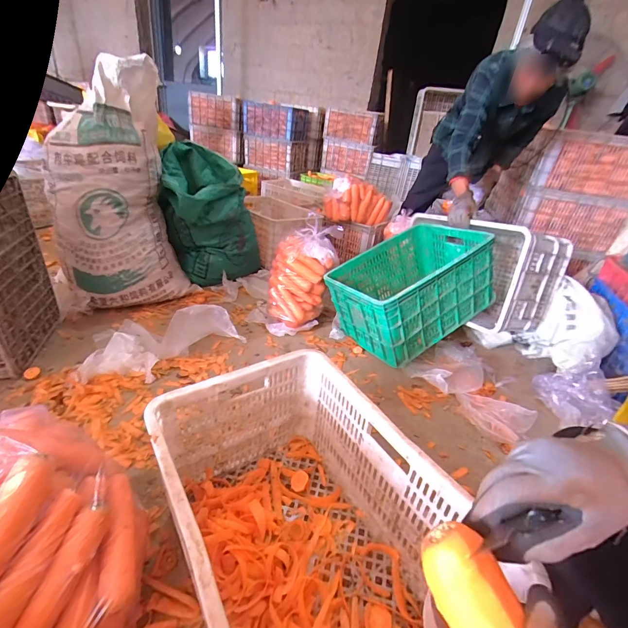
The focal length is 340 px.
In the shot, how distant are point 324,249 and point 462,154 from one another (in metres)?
0.61

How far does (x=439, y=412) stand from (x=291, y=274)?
66.3cm

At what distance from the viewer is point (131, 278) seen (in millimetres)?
1208

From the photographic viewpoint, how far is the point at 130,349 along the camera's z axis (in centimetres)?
100.0

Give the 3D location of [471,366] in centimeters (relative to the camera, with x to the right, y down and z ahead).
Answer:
(52.9, 17.8, 114.6)

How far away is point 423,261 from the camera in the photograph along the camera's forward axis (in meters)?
1.40

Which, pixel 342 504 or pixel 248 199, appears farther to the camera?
pixel 248 199

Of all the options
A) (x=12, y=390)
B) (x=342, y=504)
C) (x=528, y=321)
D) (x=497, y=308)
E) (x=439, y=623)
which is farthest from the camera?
(x=497, y=308)

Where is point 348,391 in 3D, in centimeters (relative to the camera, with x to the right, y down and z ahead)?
(6.7, 15.0, 65.9)

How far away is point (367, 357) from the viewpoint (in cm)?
119.1

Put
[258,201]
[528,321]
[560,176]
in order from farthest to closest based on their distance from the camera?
[258,201], [560,176], [528,321]

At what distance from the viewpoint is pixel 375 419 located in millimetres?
600

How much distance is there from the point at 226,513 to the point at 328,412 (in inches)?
10.76

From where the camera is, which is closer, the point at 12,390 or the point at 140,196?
the point at 12,390

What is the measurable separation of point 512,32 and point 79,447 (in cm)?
242.3

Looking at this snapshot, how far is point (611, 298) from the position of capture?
1224 millimetres

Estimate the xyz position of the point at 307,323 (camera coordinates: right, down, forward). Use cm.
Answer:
(-2.3, 3.8, 128.5)

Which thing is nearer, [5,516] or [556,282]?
[5,516]

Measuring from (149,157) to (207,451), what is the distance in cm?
101.3

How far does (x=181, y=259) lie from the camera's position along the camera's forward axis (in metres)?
1.45

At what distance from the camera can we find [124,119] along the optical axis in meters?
1.11

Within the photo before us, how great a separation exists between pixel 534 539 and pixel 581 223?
6.491 feet

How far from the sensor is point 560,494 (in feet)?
0.74
